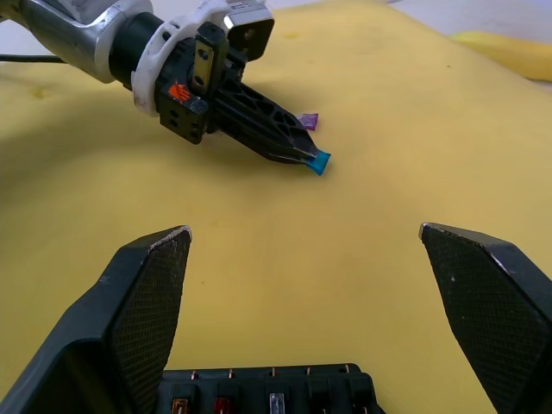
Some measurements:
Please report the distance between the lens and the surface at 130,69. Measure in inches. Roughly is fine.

8 in.

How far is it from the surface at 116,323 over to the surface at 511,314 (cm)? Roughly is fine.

7 cm.

